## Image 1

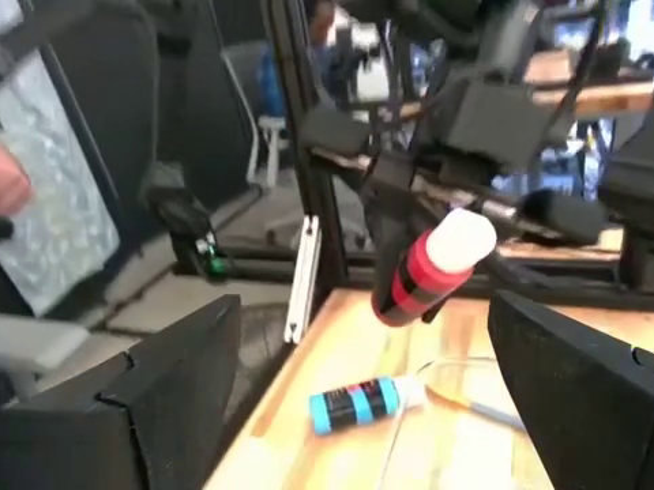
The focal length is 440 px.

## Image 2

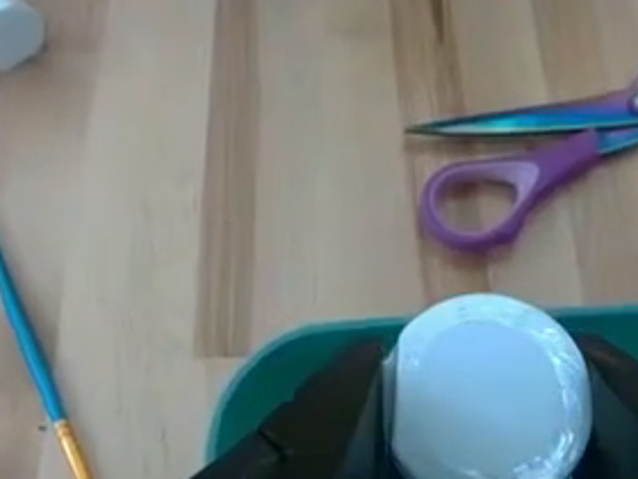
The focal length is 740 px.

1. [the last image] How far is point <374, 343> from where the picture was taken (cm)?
10
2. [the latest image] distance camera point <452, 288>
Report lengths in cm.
25
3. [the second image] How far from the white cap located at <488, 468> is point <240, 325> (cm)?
17
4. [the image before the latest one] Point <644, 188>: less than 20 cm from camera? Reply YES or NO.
NO.
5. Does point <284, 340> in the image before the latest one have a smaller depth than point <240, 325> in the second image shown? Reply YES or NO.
NO.
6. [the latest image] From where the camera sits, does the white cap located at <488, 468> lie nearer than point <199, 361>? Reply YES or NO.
YES.
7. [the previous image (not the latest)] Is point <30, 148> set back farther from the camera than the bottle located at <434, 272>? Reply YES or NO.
YES.
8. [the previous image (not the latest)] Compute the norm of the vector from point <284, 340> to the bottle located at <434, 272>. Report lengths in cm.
33
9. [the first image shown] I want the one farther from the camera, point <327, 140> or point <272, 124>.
point <272, 124>
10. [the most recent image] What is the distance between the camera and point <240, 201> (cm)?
27
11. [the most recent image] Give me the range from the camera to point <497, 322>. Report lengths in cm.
9
